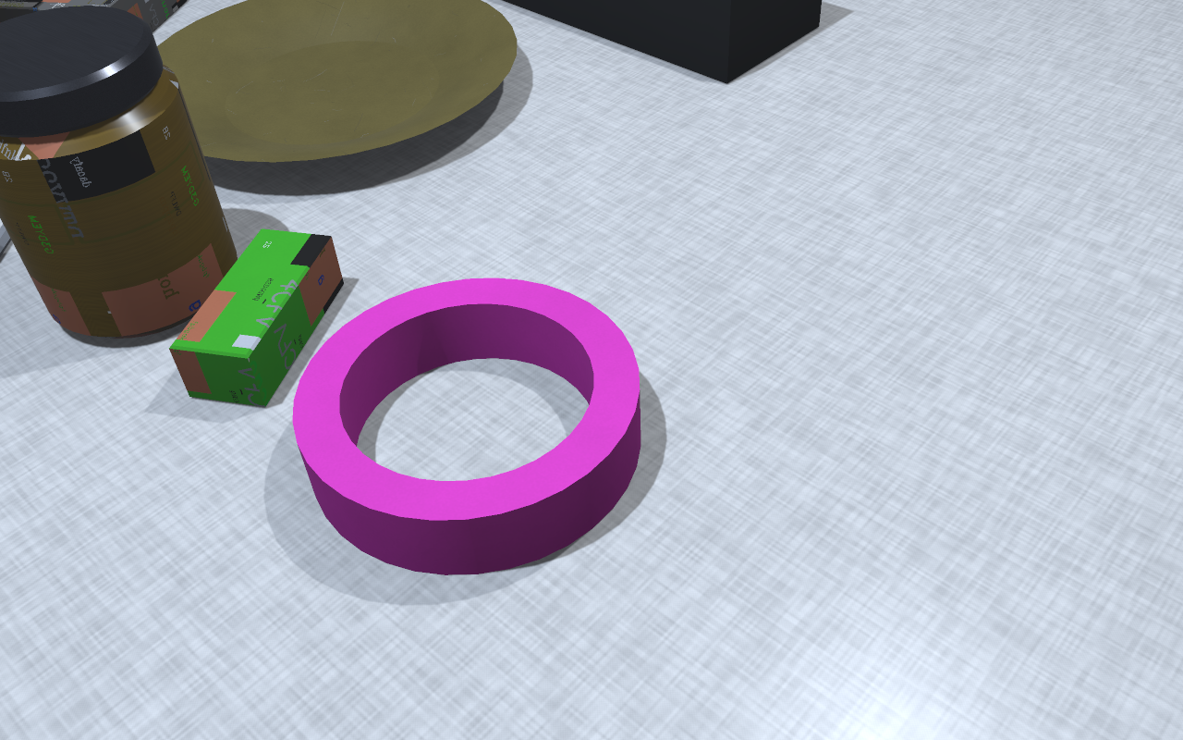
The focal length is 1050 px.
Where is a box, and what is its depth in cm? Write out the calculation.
Pixel: (259, 318)
Edges: (204, 397), (308, 234)
Size in the image = sqrt((308 - 204)^2 + (397 - 234)^2) = 193 px
Actual size: about 6.9 cm
Depth = focal length * actual size / size in the image = 1050 * 6.9 / 193 = 37.5 cm
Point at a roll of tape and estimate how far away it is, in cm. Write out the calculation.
Pixel: (485, 507)
Edges: (301, 454), (640, 398)
Size in the image = sqrt((640 - 301)^2 + (454 - 398)^2) = 344 px
Actual size: about 9.8 cm
Depth = focal length * actual size / size in the image = 1050 * 9.8 / 344 = 29.9 cm
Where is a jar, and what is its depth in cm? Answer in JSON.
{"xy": [105, 175], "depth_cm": 32.8}
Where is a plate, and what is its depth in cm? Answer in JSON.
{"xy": [334, 73], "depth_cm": 50.8}
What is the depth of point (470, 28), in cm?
51.4
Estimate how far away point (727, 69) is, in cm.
48.4
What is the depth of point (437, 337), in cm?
34.7
